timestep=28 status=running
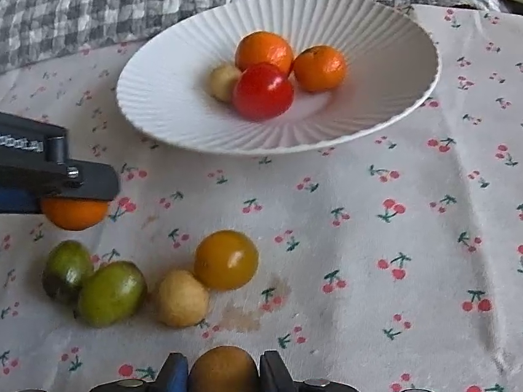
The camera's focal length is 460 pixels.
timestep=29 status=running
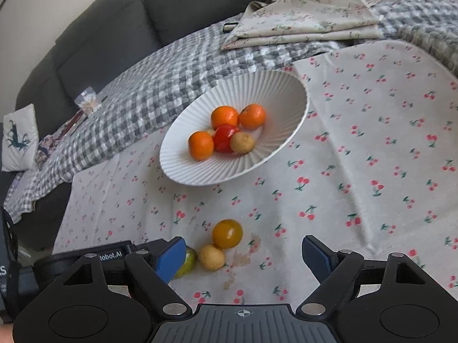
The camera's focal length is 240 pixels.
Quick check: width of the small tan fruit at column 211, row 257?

Something like 27 millimetres.

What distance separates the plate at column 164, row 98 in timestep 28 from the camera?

The depth is 294 millimetres.

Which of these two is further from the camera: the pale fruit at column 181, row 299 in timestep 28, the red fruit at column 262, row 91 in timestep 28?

The red fruit sits farther back.

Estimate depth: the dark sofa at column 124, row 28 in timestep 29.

Roughly 727 millimetres from the viewpoint.

